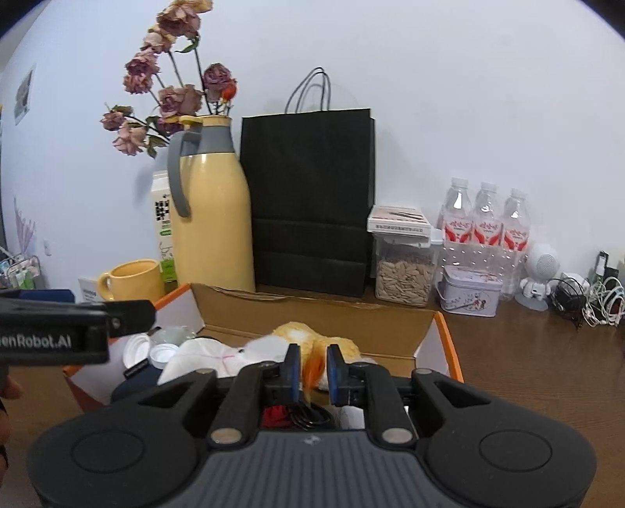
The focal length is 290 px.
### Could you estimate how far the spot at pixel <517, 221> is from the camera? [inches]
Roughly 18 in.

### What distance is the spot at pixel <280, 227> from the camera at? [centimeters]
About 53 cm.

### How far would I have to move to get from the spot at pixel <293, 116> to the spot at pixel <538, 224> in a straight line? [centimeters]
Around 54 cm.

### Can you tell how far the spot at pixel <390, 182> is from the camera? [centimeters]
The spot at pixel <390, 182> sits about 55 cm away.

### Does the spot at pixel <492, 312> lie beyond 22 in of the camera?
No

